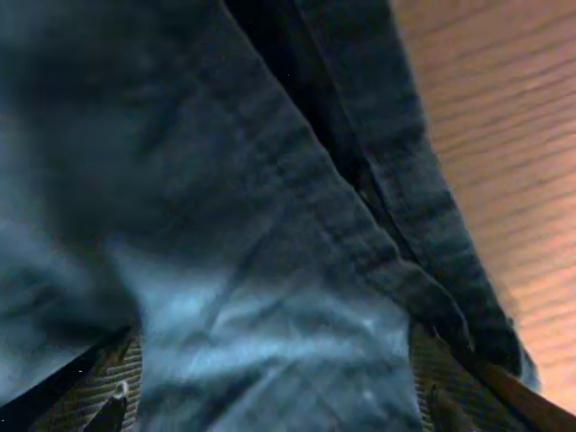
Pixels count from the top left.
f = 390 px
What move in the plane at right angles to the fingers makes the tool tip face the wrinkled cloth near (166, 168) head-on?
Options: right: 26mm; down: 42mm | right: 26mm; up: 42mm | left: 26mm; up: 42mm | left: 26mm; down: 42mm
left: 26mm; up: 42mm
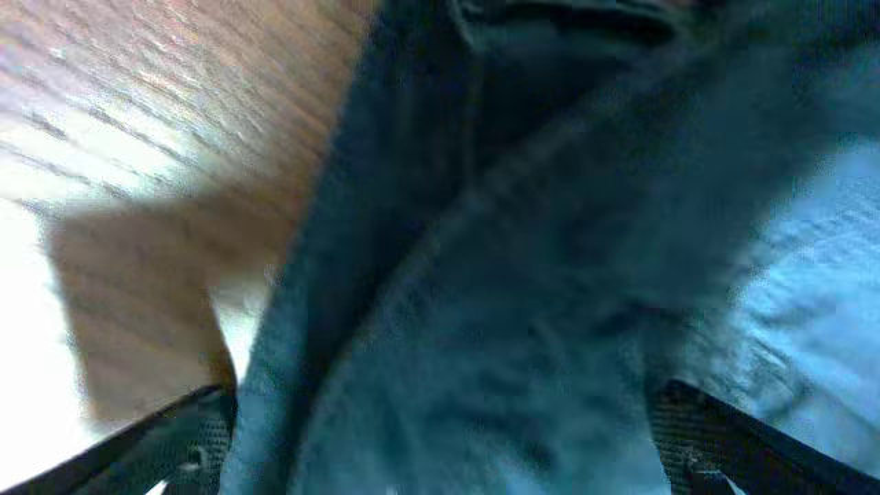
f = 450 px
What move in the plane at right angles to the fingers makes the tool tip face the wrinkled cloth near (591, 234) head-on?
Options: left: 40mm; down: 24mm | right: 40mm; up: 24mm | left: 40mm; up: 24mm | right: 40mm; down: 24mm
right: 40mm; up: 24mm
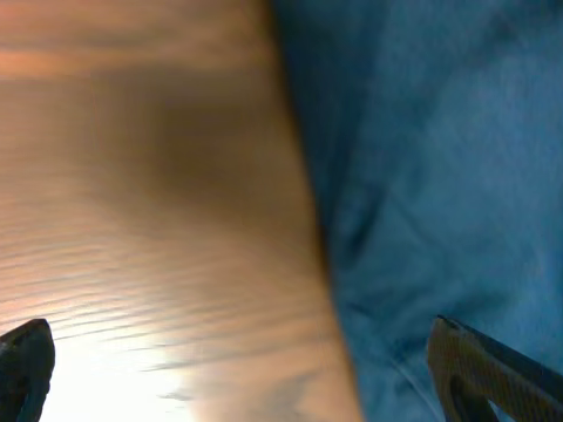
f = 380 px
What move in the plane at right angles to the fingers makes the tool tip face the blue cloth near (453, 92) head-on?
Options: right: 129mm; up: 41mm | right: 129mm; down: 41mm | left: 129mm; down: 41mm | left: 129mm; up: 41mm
right: 129mm; up: 41mm
